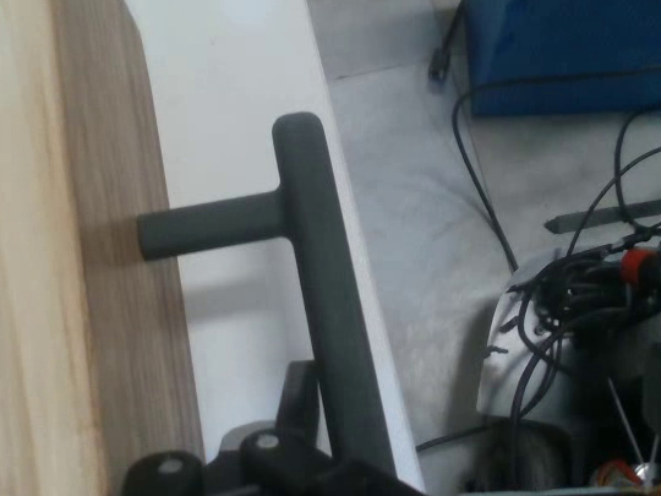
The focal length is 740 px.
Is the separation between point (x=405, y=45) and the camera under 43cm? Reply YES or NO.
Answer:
NO
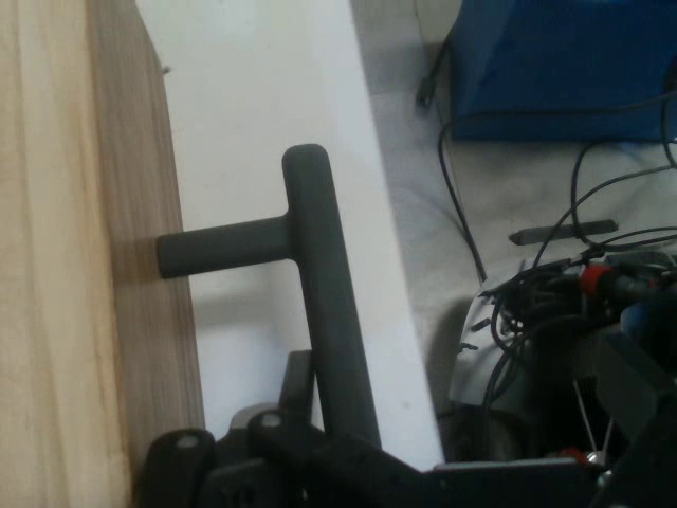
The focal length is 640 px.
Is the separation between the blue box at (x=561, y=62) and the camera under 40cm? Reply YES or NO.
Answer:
NO
